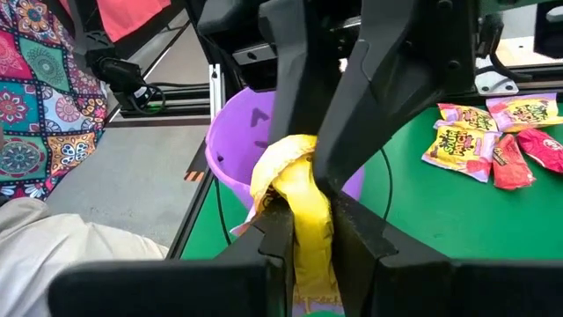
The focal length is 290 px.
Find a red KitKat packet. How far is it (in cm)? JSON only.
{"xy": [540, 145], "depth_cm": 34.3}
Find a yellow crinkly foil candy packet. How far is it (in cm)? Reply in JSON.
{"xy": [282, 173], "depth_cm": 9.1}
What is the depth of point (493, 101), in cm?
41.5
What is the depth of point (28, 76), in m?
1.820
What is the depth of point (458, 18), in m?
0.094
